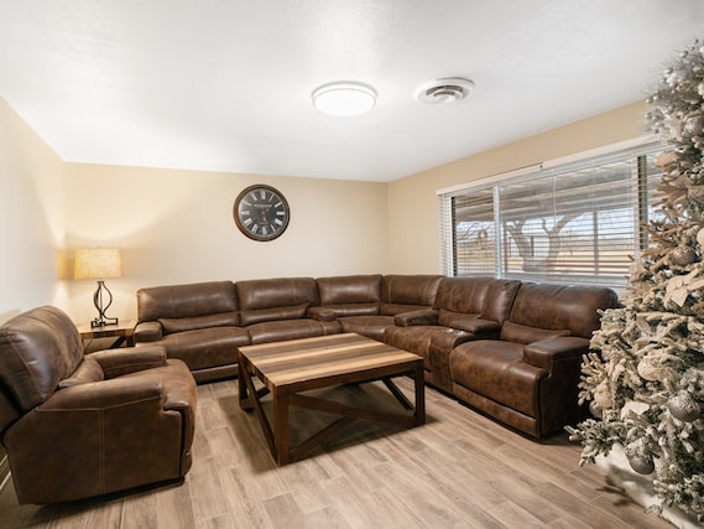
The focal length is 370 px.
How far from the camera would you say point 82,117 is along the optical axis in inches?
109

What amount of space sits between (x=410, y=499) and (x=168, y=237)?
152 inches

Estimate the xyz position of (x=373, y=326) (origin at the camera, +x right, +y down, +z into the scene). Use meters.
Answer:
(0.24, 0.70, 4.15)

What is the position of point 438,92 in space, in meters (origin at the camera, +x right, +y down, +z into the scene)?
(0.57, -1.13, 2.39)

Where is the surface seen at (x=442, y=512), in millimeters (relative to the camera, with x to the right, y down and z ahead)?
(439, 1201, 1768)

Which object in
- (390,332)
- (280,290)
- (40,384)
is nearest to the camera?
(40,384)

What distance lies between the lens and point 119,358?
264 cm

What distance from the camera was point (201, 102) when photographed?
8.42ft

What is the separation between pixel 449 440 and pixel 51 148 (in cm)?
426

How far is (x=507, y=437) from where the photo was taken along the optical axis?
2.44 meters

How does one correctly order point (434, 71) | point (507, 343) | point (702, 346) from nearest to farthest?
1. point (702, 346)
2. point (434, 71)
3. point (507, 343)

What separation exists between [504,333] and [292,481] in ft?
7.13

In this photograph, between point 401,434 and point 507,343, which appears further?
point 507,343

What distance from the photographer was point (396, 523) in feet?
5.60

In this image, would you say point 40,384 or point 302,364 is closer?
point 40,384

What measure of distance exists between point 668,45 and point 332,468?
9.89 feet

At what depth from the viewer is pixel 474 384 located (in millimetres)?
2768

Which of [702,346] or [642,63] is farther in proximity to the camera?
[642,63]

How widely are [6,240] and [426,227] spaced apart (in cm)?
409

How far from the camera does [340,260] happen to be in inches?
213

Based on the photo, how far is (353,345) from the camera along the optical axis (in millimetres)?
3060

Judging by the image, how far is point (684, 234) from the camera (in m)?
1.66

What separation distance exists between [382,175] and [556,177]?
7.73 ft
